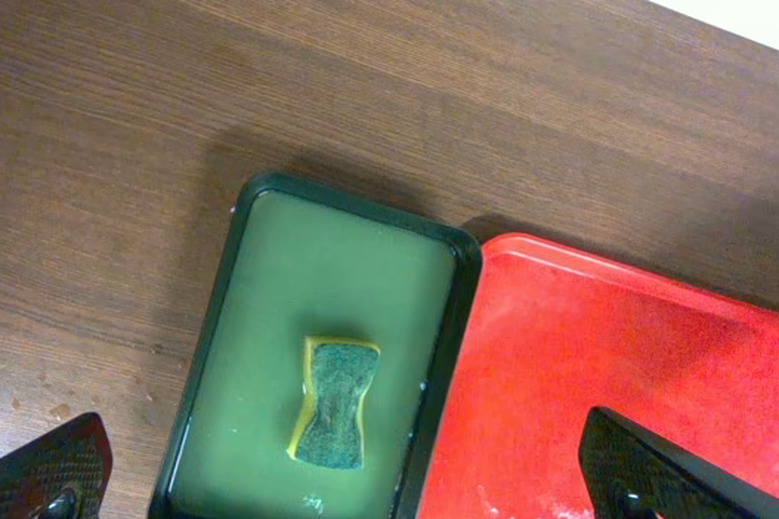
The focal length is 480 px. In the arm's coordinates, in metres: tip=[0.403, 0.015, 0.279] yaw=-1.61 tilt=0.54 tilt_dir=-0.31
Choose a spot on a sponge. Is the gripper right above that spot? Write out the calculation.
Sponge: pixel (342, 360)
Going straight down, the gripper lands at: (289, 331)
Offset right in the image ≈ 0.038 m
Offset up in the image ≈ -0.020 m
Image right, in the arm's axes = (cos(yaw), sin(yaw)) = (cos(-1.61), sin(-1.61)) = (-0.039, -0.999)
Image up, in the arm's axes = (-sin(yaw), cos(yaw)) = (0.999, -0.039)
Move = offset right × image right + offset up × image up = 0.038 × (-0.039, -0.999) + (-0.020) × (0.999, -0.039) = (-0.021, -0.037) m
Goal = tip + move = (0.403, 0.015) + (-0.021, -0.037) = (0.382, -0.022) m
Distance to move = √((-0.021)² + (-0.037)²) = 0.043 m
Lined up (within 0.02 m)? 0.043 ≥ 0.02, so no
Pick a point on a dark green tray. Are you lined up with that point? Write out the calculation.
Dark green tray: pixel (467, 278)
Going straight down, the gripper lands at: (289, 331)
Offset right in the image ≈ 0.137 m
Offset up in the image ≈ 0.043 m
Image right, in the arm's axes = (cos(yaw), sin(yaw)) = (cos(-1.61), sin(-1.61)) = (-0.039, -0.999)
Image up, in the arm's axes = (-sin(yaw), cos(yaw)) = (0.999, -0.039)
Move = offset right × image right + offset up × image up = 0.137 × (-0.039, -0.999) + 0.043 × (0.999, -0.039) = (0.038, -0.139) m
Goal = tip + move = (0.403, 0.015) + (0.038, -0.139) = (0.441, -0.124) m
Distance to move = √(0.038² + (-0.139)²) = 0.144 m
Lined up (within 0.02 m)? 0.144 ≥ 0.02, so no
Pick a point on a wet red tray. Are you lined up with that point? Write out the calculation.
Wet red tray: pixel (594, 333)
Going straight down, the gripper lands at: (289, 331)
Offset right in the image ≈ 0.268 m
Offset up in the image ≈ -0.002 m
Image right, in the arm's axes = (cos(yaw), sin(yaw)) = (cos(-1.61), sin(-1.61)) = (-0.039, -0.999)
Image up, in the arm's axes = (-sin(yaw), cos(yaw)) = (0.999, -0.039)
Move = offset right × image right + offset up × image up = 0.268 × (-0.039, -0.999) + (-0.002) × (0.999, -0.039) = (-0.012, -0.268) m
Goal = tip + move = (0.403, 0.015) + (-0.012, -0.268) = (0.391, -0.253) m
Distance to move = √((-0.012)² + (-0.268)²) = 0.268 m
Lined up (within 0.02 m)? 0.268 ≥ 0.02, so no
